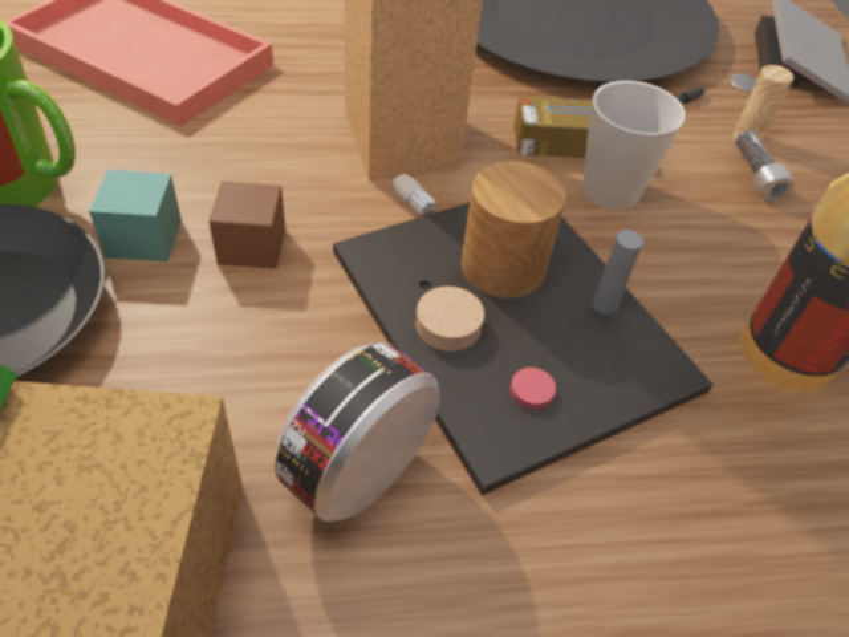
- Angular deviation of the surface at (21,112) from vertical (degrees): 1
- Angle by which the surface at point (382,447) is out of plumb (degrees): 0
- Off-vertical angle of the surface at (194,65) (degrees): 90
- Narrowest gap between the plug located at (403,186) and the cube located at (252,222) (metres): 0.084
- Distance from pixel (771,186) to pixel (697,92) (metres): 0.132
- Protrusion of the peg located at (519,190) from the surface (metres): 0.063
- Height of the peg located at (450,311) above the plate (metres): 0.013
